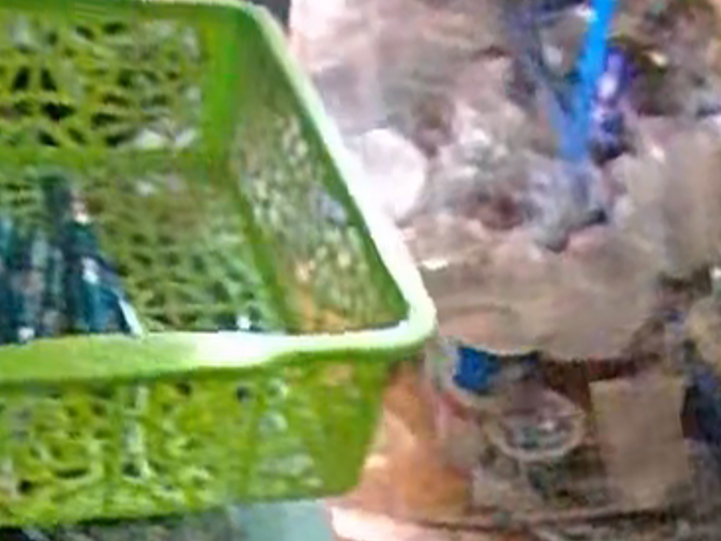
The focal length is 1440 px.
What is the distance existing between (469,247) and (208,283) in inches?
56.41

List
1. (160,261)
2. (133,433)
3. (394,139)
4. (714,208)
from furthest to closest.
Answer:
(394,139), (714,208), (160,261), (133,433)

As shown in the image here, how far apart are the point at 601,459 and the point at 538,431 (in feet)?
0.30

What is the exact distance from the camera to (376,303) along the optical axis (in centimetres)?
54.6

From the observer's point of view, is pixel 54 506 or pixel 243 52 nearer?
pixel 54 506

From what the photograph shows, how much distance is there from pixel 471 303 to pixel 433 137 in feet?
2.02

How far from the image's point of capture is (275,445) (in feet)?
1.70

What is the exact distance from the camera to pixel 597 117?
8.130 feet

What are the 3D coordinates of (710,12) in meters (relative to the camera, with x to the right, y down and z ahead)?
(0.584, -0.430, 2.411)

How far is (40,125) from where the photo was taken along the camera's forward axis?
700 mm

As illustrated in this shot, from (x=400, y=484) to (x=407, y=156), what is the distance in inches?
35.41

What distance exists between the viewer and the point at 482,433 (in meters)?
1.80

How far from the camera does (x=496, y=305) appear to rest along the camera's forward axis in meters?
1.93

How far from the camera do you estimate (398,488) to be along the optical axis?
186.7 centimetres

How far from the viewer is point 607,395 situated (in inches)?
68.28

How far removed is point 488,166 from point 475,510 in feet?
2.56

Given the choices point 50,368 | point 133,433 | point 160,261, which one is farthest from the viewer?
point 160,261

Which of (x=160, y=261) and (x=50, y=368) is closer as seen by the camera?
(x=50, y=368)

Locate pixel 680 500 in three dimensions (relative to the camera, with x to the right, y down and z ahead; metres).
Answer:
(0.398, 0.286, 1.776)

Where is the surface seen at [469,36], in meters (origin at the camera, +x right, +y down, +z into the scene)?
(0.208, -0.447, 2.764)

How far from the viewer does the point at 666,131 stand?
2397mm

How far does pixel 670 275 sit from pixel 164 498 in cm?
144.5

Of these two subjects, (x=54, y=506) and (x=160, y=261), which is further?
(x=160, y=261)
